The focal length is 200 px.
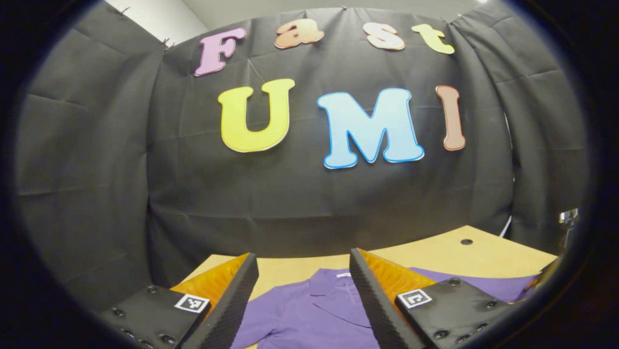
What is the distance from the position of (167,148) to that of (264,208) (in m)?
0.669

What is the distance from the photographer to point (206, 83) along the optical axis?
0.851 m

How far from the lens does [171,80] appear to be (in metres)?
0.871

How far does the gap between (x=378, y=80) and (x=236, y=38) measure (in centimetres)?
93.9

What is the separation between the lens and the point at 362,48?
0.753 meters

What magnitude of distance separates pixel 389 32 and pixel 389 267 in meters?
1.239

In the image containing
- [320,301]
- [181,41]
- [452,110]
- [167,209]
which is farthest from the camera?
[181,41]

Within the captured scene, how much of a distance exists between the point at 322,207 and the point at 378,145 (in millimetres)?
340

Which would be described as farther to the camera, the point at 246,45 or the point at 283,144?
the point at 246,45

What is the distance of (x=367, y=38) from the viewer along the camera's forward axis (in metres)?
0.752

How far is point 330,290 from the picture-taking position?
46.4 centimetres

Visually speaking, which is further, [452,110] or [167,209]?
[167,209]

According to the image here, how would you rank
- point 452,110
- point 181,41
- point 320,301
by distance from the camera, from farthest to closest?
point 181,41
point 452,110
point 320,301

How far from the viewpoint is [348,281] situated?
1.632ft

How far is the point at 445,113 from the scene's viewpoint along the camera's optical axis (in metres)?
0.673

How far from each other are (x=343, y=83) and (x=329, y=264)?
32.94 inches

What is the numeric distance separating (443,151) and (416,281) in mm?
816

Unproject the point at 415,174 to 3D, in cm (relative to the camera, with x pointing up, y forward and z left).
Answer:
(-0.3, 69.3, -42.8)

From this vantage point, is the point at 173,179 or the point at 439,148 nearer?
the point at 439,148

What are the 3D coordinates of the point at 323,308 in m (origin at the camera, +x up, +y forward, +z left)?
(-0.373, 0.365, -0.040)

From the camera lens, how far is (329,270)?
571 millimetres

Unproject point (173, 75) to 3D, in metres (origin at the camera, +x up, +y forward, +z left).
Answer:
(0.729, 0.873, 0.889)

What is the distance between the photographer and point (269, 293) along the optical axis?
1.484ft
